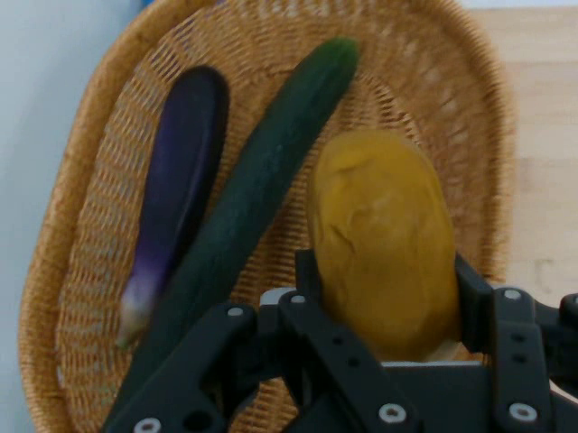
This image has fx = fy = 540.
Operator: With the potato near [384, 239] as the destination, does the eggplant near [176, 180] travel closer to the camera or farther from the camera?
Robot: Closer
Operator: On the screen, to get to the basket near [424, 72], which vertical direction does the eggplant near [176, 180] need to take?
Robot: Up
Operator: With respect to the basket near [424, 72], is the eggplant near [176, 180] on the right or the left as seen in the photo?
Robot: Left
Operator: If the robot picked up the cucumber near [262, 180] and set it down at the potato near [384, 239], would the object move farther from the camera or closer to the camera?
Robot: Closer
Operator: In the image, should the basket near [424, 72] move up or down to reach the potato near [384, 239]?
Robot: Down
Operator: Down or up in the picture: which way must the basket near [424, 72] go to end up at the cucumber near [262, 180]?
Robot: Down
